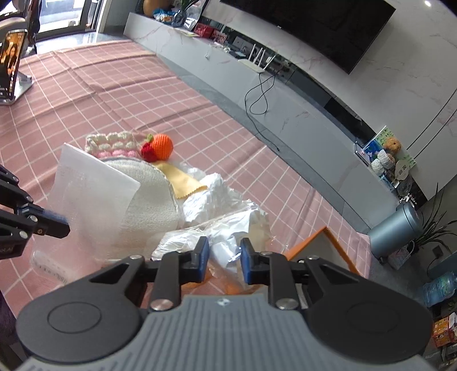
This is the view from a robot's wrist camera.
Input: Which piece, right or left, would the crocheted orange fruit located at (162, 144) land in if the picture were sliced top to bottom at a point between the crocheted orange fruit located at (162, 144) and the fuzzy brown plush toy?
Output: left
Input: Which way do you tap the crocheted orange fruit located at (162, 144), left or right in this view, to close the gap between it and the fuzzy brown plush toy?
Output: right
